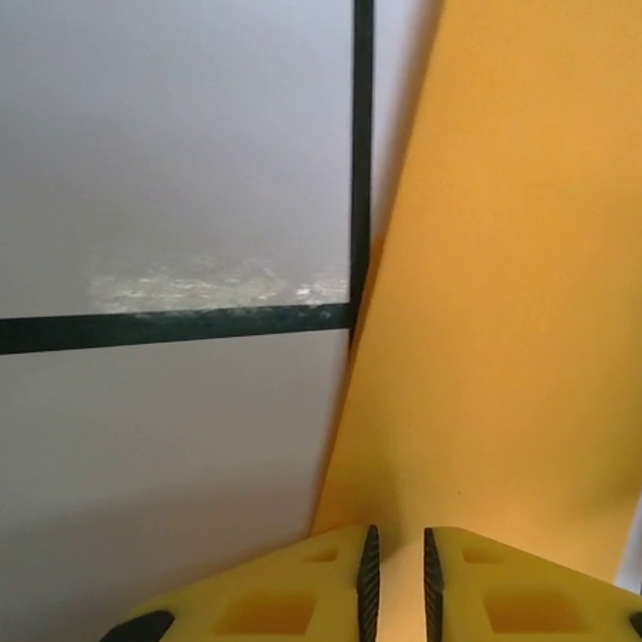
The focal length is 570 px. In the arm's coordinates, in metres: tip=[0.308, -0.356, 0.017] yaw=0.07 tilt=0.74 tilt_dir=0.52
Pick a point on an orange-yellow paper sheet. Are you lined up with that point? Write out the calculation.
Orange-yellow paper sheet: pixel (575, 124)
Where the gripper would land, going straight down: (384, 540)
Gap right in the picture ~ 0.045 m
Gap up in the picture ~ 0.074 m
Picture right, in the arm's axes = (cos(yaw), sin(yaw)) = (cos(0.07), sin(0.07)) = (0.998, 0.070)
Picture up, in the arm's axes = (-sin(yaw), cos(yaw)) = (-0.070, 0.998)
Move = gap right * picture right + gap up * picture up = 0.045 * (0.998, 0.070) + 0.074 * (-0.070, 0.998) = (0.040, 0.077) m
Goal = tip + move = (0.308, -0.356) + (0.040, 0.077) = (0.348, -0.279) m
Distance to move = sqrt(0.040**2 + 0.077**2) = 0.087 m
Lined up (within 0.02 m)? 0.087 >= 0.02, so no
